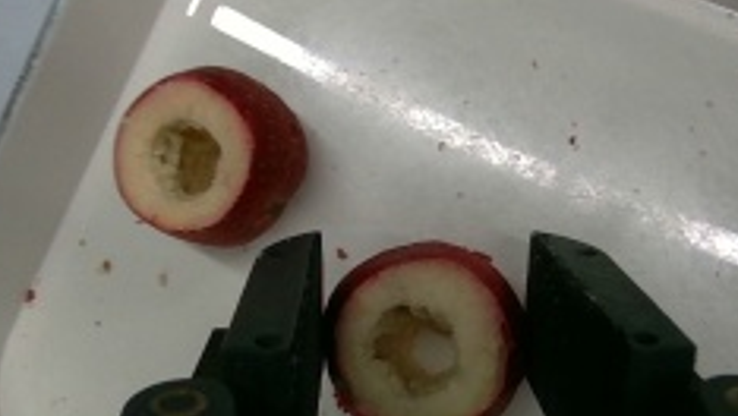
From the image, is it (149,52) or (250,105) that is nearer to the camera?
(250,105)

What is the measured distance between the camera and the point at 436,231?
4.69 inches

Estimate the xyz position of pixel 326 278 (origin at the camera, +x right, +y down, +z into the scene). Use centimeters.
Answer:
(-0.8, 1.3, 12.3)

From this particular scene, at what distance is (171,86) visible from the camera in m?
0.112

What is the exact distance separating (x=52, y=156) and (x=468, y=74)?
81mm

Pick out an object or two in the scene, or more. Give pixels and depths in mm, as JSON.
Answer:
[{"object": "tray", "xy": [711, 67], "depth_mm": 112}, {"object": "cored fruit", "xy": [427, 367], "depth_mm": 89}]

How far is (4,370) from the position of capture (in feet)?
0.453

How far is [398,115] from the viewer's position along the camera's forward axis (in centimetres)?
12.3

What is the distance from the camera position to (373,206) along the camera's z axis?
122 millimetres

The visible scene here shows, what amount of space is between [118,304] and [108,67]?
4.6cm

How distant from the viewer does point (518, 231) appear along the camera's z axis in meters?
0.116

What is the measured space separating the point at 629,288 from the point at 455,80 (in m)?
0.056

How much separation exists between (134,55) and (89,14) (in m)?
0.012

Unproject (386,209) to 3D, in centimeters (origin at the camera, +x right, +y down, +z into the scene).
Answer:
(0.3, 0.0, 12.2)

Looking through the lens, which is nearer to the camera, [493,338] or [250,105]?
[493,338]

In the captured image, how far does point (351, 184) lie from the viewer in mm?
124

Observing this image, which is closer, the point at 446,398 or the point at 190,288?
the point at 446,398

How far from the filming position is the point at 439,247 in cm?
8.7
